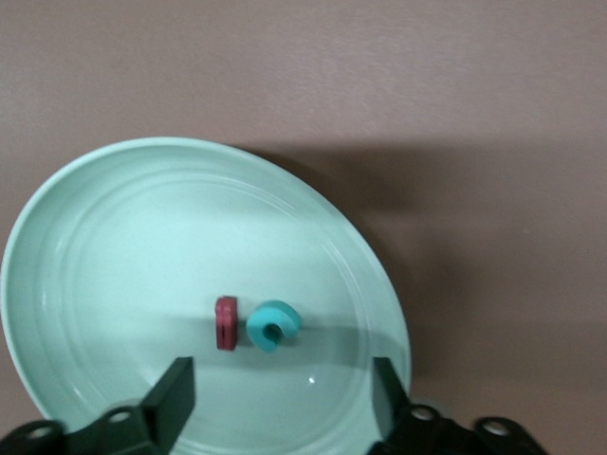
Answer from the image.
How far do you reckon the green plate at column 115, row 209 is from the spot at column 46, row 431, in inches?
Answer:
~3.9 in
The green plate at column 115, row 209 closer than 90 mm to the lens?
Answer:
No.
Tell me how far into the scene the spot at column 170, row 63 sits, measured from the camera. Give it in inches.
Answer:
6.2 in or so.
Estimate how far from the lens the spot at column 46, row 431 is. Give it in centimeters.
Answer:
Its depth is about 10.0 cm.
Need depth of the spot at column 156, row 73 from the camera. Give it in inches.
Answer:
About 6.3 in.
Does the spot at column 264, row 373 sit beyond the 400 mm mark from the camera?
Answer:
No.
